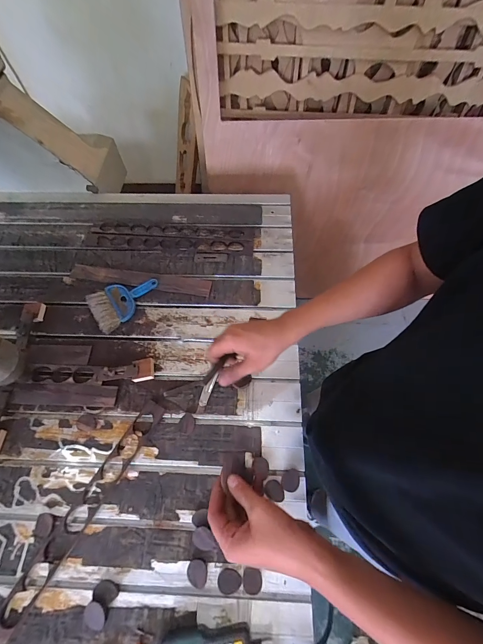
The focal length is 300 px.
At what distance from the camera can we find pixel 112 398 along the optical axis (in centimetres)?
70.6

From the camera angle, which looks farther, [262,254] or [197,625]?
[262,254]

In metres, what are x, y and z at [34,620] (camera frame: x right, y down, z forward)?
(-0.369, 0.531, 0.535)

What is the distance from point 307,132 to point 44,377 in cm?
114.9

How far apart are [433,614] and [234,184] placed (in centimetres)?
128.6

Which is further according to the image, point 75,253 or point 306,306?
point 75,253

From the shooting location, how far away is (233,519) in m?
0.357

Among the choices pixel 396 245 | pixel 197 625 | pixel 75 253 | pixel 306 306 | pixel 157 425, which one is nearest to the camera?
pixel 306 306

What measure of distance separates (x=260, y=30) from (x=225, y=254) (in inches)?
31.47

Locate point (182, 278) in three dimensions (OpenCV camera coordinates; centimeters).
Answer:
(-17.1, -12.6, 85.5)

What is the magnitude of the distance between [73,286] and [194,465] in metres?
0.604

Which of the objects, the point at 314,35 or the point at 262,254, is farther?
the point at 314,35

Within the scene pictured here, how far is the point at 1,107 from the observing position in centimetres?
82.7

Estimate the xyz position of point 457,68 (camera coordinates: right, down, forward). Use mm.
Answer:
(783, -921, 1075)

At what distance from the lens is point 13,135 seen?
86.6cm

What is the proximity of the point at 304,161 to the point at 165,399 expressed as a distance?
3.296 ft

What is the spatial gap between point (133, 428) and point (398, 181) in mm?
1327

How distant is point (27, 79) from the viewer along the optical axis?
1439mm

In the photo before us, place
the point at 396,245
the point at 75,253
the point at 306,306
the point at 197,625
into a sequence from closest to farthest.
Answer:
the point at 306,306
the point at 197,625
the point at 75,253
the point at 396,245

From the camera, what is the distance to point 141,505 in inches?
24.09

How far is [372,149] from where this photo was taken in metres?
1.116

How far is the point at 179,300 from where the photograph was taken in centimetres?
83.3

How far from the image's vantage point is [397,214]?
1.329 m
